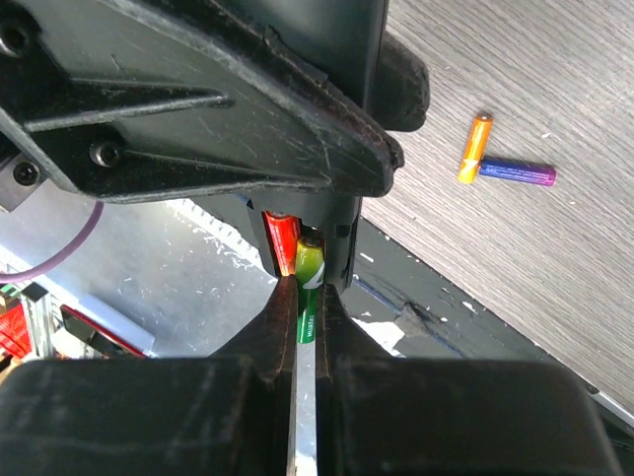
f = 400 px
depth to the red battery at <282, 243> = 13.1 centimetres.
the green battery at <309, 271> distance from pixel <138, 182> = 6.0 centimetres.
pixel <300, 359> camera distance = 8.1 centimetres.
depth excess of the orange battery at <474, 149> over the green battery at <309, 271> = 10.8 centimetres.
